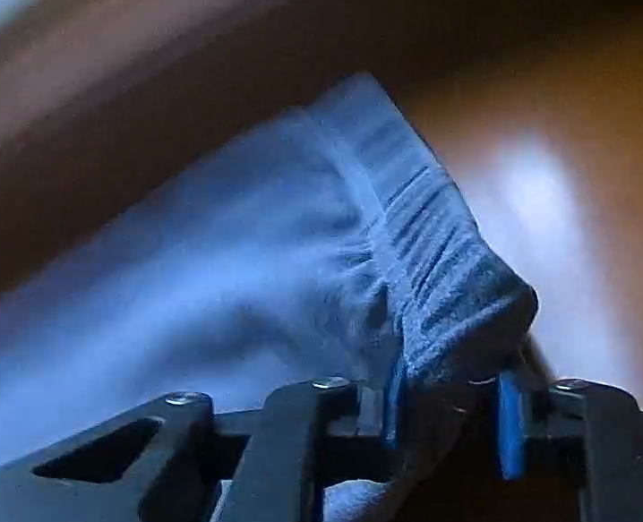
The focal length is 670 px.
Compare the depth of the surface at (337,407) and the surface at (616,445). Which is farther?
Probably the surface at (337,407).

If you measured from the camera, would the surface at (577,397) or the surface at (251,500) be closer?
The surface at (251,500) is closer to the camera.

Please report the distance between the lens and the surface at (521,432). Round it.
About 9 cm from the camera.

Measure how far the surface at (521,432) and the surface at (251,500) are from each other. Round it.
Around 4 cm, point to point.

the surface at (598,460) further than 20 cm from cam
Nope.

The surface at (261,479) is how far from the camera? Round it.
About 8 cm from the camera.

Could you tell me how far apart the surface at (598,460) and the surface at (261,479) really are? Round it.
Straight line: 4 cm.

